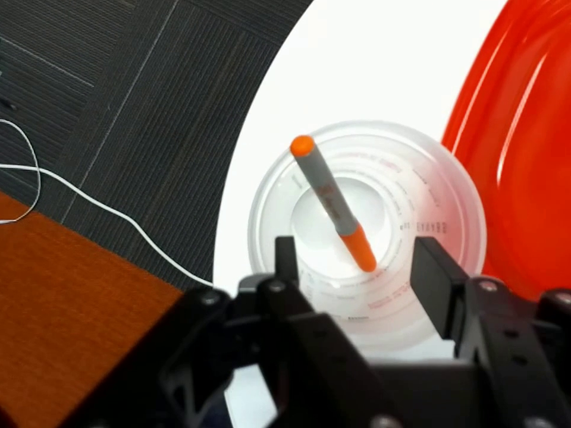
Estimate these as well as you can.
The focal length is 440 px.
- front-most of pixel (28,63), the orange marker seen at (329,196): The orange marker seen at (329,196)
- Distance (the orange marker seen at (329,196), pixel (199,56)): 37.0 inches
- pixel (509,251) depth: 10.2 inches
- camera depth of pixel (199,56): 40.4 inches
- pixel (323,251) depth from viewpoint: 10.7 inches
- distance from camera to pixel (0,158): 41.5 inches
